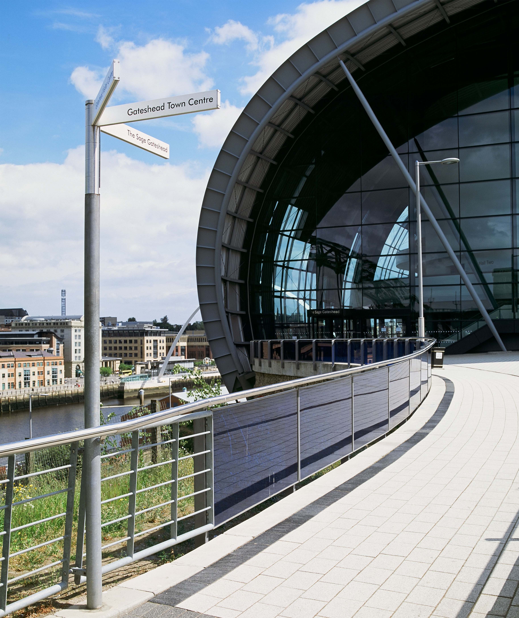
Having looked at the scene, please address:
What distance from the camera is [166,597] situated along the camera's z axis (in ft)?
12.7

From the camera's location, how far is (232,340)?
3128cm

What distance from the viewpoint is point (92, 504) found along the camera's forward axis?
3945 millimetres

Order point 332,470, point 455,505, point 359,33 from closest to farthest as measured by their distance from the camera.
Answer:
point 455,505 → point 332,470 → point 359,33

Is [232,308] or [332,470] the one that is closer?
[332,470]

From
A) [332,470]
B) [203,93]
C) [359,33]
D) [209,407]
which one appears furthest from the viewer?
[359,33]

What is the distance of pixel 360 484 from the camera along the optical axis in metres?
6.55

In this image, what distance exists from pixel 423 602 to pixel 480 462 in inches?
165

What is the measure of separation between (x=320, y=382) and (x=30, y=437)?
147 ft

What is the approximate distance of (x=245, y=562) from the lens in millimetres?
4406

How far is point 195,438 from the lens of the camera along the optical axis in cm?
496

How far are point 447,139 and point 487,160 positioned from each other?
234 cm

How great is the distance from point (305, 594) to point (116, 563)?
50.9 inches

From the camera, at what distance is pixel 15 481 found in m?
7.48

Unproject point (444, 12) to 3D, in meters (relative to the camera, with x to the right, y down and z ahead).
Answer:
(8.91, -14.27, 29.67)

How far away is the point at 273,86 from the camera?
29812 millimetres

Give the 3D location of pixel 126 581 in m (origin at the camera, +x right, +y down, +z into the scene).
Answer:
(-0.90, 1.85, 4.16)

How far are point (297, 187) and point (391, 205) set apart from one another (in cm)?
528

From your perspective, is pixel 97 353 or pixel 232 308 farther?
pixel 232 308

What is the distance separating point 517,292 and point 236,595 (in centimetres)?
2940

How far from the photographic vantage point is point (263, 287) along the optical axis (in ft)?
111

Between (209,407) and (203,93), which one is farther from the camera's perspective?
(209,407)

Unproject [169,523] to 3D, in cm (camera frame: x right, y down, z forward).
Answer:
(-69, 165, 472)
